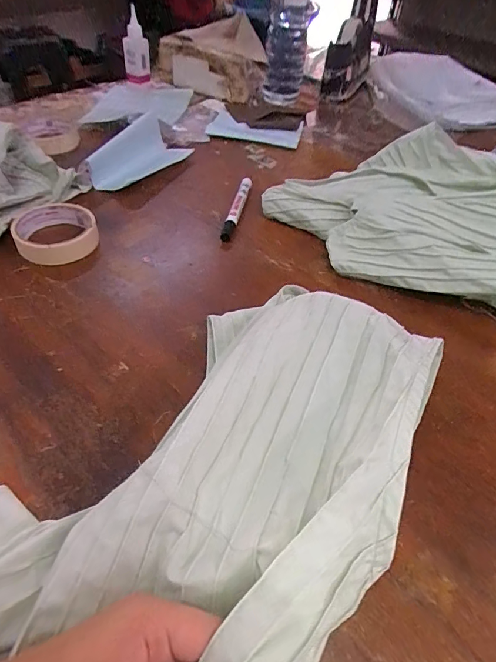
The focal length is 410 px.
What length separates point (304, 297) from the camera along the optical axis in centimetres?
35.4

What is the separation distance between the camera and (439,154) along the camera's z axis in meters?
0.53

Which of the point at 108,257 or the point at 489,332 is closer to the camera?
the point at 489,332

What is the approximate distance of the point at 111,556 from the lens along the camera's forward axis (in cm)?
21.1

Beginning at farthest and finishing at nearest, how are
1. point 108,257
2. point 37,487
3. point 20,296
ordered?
point 108,257
point 20,296
point 37,487

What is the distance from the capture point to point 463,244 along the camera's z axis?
0.43 meters

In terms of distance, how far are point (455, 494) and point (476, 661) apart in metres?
0.10

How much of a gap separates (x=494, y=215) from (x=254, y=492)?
0.41 m

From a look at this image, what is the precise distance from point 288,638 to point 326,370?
17.2 cm

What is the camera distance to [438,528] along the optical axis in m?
0.29

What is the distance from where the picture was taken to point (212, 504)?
0.23 metres

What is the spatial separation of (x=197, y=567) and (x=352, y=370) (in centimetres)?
16.7

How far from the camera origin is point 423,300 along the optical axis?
43.8cm

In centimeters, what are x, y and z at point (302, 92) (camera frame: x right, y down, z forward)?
(11.1, -48.0, 81.7)

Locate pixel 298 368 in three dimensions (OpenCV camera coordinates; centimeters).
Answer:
(3.7, 2.8, 30.1)

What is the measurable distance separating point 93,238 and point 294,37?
0.55 m

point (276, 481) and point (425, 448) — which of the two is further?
point (425, 448)

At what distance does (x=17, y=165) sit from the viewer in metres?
0.53

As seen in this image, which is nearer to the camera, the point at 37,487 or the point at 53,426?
the point at 37,487

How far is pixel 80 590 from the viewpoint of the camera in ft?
0.68

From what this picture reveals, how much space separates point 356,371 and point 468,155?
1.324ft

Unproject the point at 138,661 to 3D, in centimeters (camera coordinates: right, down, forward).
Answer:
(-4.6, 13.9, 17.0)

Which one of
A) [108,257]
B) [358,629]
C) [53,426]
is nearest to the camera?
[358,629]
